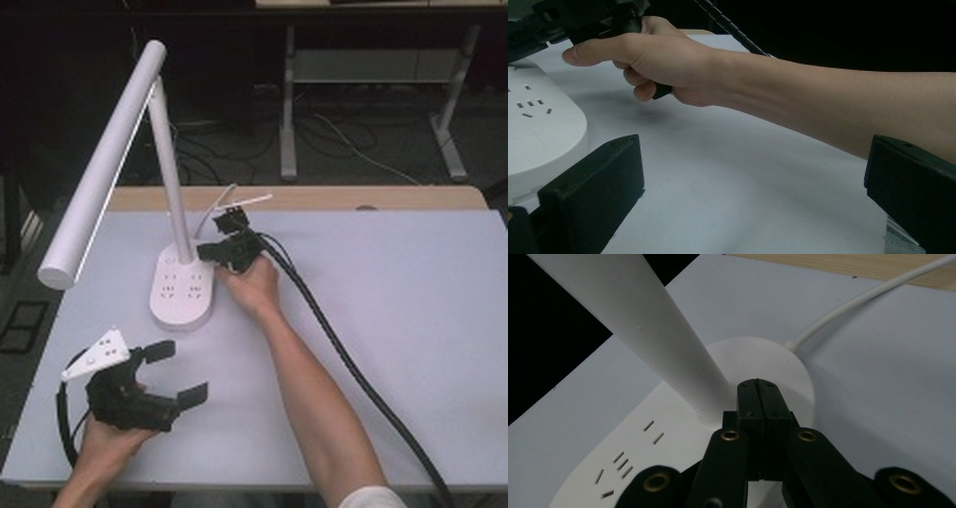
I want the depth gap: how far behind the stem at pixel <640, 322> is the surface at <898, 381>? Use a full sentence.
From the viewpoint, the surface at <898, 381> is farther than the stem at pixel <640, 322> by approximately 6.1 centimetres.

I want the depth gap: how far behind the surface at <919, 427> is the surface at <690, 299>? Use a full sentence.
From the viewpoint, the surface at <690, 299> is farther than the surface at <919, 427> by approximately 14.6 centimetres.

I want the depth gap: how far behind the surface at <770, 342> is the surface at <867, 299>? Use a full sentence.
From the viewpoint, the surface at <867, 299> is farther than the surface at <770, 342> by approximately 2.4 centimetres.

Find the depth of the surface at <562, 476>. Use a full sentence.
The estimated depth of the surface at <562, 476> from the camera is 18.5 centimetres.

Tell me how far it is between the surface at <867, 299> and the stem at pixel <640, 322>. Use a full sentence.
The Euclidean distance from the surface at <867, 299> to the stem at pixel <640, 322> measures 16.5 centimetres.

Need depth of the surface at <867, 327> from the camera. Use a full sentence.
The depth of the surface at <867, 327> is 15.7 centimetres.

